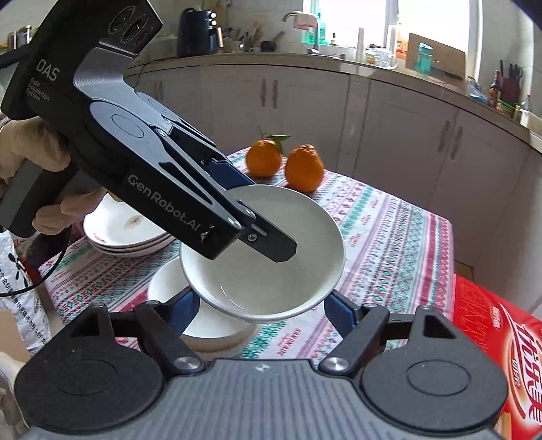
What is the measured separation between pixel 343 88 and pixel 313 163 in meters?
0.68

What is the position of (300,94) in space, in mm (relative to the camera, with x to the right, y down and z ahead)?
(171, -619, 1010)

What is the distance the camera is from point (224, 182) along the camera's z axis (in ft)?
0.64

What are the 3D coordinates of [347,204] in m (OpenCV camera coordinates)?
(0.167, -0.055, 0.479)

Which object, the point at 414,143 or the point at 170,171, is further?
the point at 414,143

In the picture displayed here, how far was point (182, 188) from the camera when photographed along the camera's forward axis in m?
0.08

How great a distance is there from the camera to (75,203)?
0.405 ft

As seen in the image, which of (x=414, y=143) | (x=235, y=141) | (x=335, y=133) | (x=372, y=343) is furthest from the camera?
(x=235, y=141)

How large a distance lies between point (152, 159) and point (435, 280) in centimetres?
40.9

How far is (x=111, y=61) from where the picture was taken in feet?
0.30

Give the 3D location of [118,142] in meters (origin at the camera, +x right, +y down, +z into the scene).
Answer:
(-0.049, -0.031, 0.072)

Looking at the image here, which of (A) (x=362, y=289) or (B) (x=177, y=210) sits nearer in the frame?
(B) (x=177, y=210)

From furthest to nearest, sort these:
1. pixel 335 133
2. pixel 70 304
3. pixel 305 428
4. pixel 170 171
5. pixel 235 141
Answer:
pixel 235 141, pixel 335 133, pixel 70 304, pixel 170 171, pixel 305 428

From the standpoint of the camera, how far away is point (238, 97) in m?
1.17

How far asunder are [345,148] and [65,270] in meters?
1.10

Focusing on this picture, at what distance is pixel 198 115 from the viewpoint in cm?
136.4

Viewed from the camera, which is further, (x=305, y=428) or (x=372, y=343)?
(x=372, y=343)

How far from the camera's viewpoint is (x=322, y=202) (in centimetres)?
48.0

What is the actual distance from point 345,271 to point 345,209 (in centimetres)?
16.4

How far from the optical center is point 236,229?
0.10 meters

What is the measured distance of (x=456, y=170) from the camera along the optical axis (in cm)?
79.9

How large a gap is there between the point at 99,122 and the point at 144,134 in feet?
0.08

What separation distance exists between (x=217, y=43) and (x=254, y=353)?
59.66 inches
